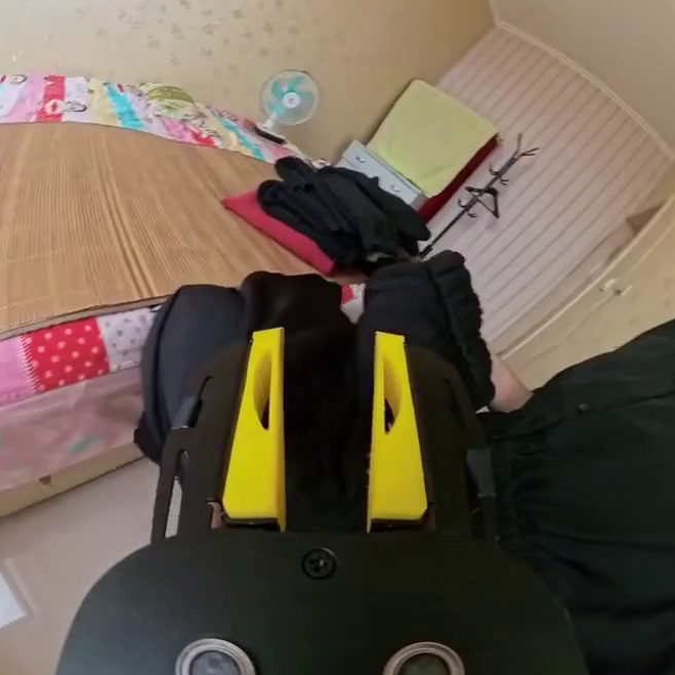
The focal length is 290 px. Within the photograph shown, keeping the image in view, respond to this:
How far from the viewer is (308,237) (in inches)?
34.36

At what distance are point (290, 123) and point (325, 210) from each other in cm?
153.9

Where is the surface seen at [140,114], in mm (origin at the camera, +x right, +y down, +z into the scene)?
(-952, -1087, 945)

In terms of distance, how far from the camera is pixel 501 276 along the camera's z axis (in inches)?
105.23

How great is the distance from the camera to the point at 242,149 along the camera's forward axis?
1321mm

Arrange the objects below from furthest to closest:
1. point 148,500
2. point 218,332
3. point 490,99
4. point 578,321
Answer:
1. point 490,99
2. point 578,321
3. point 148,500
4. point 218,332

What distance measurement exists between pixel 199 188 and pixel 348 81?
7.300ft

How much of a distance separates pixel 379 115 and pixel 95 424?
3414 mm

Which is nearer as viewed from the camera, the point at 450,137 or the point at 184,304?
the point at 184,304

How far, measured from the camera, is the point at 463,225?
2754mm

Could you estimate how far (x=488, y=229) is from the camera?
2.648 m

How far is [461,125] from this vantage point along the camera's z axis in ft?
7.365

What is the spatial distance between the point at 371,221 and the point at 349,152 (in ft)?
8.123

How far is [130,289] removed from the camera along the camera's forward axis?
1.432ft

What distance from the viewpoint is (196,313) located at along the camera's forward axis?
396 millimetres

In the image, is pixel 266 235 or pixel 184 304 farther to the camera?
pixel 266 235

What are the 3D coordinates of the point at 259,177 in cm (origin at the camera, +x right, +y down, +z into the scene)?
(-35.3, -72.8, 117.1)

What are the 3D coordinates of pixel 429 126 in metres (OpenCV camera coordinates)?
(0.940, -2.140, 2.387)

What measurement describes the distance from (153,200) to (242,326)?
0.567 m

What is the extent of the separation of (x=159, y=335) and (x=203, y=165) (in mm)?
905

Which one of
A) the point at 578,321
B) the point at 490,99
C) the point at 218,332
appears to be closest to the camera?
the point at 218,332

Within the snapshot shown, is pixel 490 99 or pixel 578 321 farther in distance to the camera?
pixel 490 99

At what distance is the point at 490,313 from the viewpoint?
2774 millimetres
